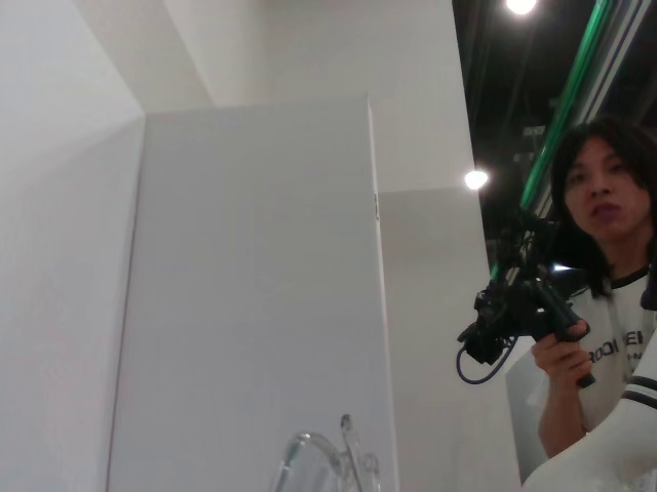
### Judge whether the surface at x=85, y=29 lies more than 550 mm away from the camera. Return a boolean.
True

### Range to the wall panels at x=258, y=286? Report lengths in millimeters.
944 mm.

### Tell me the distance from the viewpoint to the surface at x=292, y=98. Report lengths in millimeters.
2542 mm.

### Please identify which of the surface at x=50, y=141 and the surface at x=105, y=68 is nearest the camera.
The surface at x=50, y=141.

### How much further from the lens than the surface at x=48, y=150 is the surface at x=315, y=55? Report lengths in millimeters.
1851 mm.

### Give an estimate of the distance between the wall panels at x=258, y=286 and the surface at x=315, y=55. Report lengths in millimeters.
1891 mm.

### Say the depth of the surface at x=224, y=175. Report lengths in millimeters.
1029 mm.

